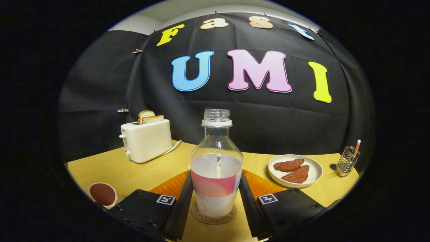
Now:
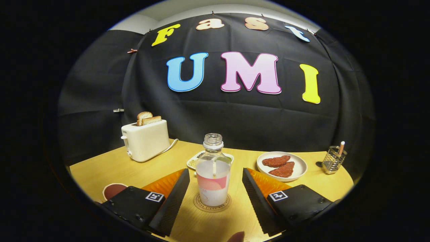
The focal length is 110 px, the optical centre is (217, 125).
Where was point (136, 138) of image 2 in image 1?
[135, 138]
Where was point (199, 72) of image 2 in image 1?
[204, 70]
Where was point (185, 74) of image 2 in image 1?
[191, 73]
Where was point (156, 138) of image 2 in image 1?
[157, 138]
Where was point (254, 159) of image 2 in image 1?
[264, 163]
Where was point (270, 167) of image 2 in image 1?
[282, 172]
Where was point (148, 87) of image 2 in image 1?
[153, 87]
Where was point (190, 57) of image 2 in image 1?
[196, 55]
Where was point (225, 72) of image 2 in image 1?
[232, 70]
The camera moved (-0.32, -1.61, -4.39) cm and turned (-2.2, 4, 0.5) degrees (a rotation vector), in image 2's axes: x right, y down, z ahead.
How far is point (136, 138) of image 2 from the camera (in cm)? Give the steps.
In image 1: (135, 138)
Lens distortion: too large to triangulate
Estimated depth ≈ 33.3 cm
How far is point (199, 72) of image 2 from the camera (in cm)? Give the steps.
In image 1: (204, 70)
Lens distortion: too large to triangulate
Estimated depth ≈ 57.9 cm
